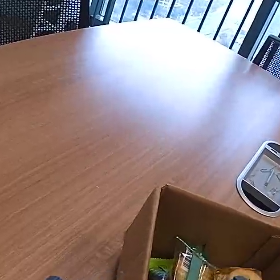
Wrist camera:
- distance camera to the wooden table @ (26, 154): 42 cm
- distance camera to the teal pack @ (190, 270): 28 cm
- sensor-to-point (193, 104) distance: 68 cm
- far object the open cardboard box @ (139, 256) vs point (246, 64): point (246, 64)
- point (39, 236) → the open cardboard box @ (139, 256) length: 14 cm
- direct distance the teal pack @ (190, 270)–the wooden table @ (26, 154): 26 cm
